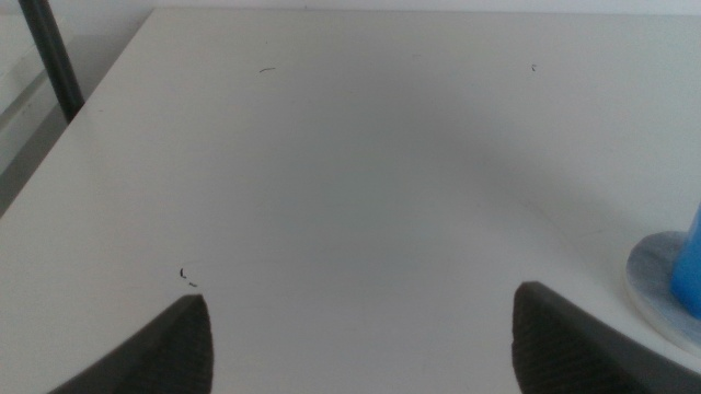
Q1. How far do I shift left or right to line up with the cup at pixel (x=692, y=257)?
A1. 17.5 cm right.

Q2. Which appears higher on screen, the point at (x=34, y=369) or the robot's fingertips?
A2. The robot's fingertips.

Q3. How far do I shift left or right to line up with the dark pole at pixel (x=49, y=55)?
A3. 23.1 cm left.

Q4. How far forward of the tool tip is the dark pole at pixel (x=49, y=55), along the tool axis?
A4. 29.1 cm.

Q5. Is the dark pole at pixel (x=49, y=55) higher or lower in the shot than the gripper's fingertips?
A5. Higher.

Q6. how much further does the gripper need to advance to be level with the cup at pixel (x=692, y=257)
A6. 13.1 cm.

